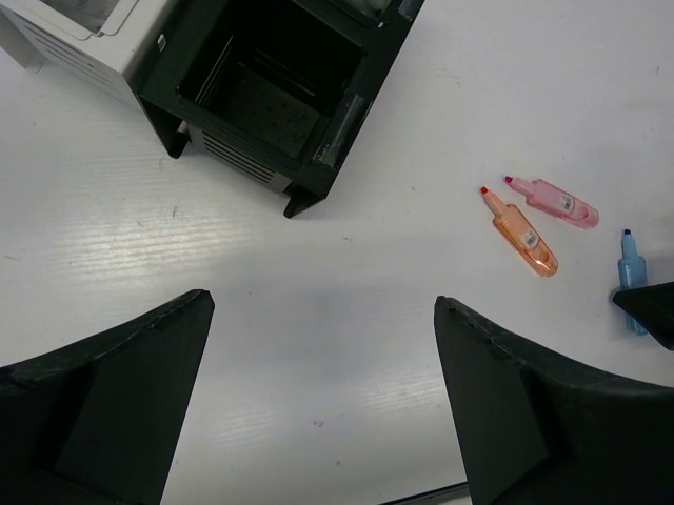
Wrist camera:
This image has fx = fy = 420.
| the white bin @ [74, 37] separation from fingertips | 0.17 m |
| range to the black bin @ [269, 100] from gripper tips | 0.23 m |
